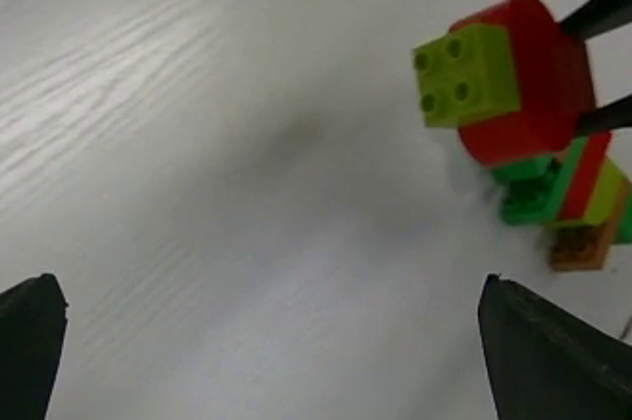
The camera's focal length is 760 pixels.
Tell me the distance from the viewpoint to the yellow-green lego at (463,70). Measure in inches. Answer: 10.7 inches
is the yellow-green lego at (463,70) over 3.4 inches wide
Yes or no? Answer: No
